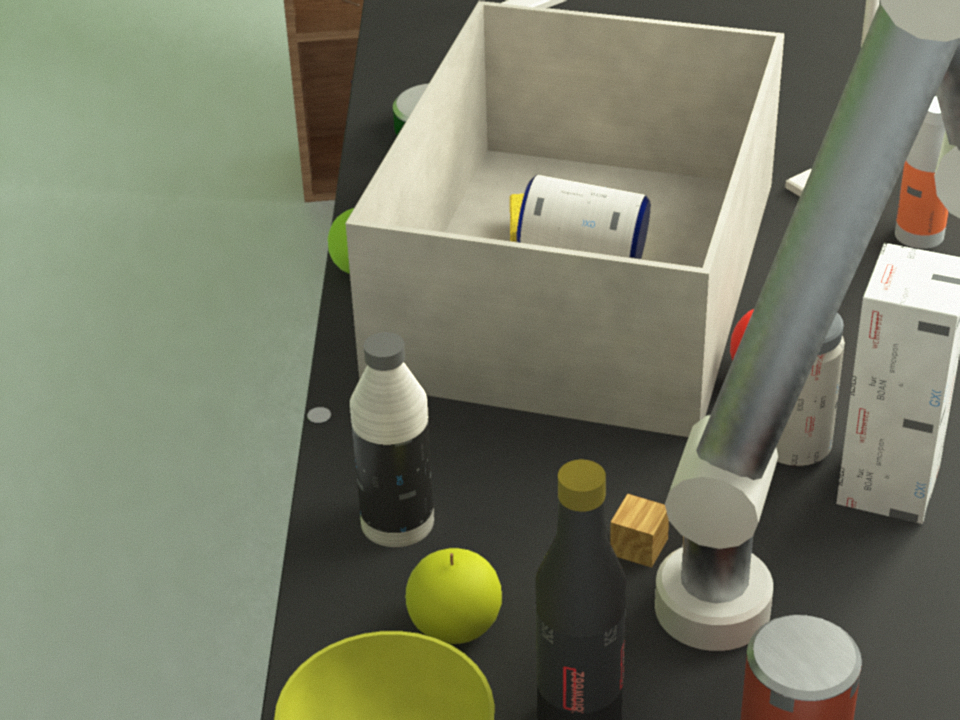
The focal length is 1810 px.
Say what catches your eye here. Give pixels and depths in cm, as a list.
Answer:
- bottle (919, 187): 168.5 cm

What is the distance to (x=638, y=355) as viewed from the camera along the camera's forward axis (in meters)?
1.481

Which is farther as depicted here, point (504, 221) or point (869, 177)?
point (504, 221)

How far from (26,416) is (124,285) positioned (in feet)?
1.157

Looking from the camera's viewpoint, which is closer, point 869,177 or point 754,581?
point 869,177

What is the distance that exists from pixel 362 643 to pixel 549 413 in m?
0.338

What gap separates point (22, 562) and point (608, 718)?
147.5cm

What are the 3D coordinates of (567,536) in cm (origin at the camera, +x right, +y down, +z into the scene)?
(5.6, 11.3, 115.8)

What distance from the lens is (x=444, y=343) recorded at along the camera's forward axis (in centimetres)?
153.0

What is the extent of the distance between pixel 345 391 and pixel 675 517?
1.350ft

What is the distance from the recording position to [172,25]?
3.769m

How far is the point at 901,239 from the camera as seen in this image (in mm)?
1731

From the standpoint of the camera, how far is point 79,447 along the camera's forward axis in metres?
2.722

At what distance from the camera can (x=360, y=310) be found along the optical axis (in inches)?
60.38

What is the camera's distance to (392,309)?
152.3 cm

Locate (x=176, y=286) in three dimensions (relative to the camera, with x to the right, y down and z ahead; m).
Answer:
(-0.510, -0.123, 3.040)

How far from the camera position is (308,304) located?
2.989m

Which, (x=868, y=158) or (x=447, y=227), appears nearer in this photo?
(x=868, y=158)
